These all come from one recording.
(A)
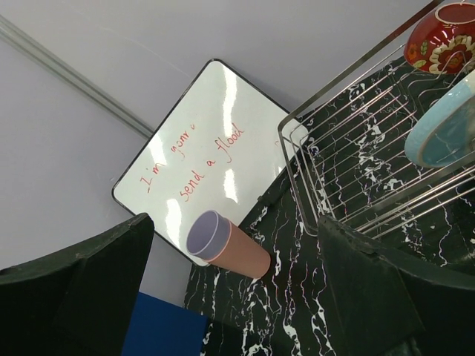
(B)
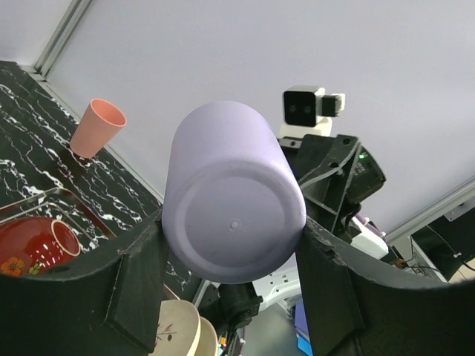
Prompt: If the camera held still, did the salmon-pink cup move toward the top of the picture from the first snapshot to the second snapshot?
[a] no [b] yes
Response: b

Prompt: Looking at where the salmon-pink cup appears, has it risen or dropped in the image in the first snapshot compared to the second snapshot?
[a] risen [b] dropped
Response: b

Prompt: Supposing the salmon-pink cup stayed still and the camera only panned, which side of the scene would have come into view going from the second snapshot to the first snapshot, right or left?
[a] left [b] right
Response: a

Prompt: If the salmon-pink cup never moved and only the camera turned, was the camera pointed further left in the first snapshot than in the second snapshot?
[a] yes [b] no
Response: a

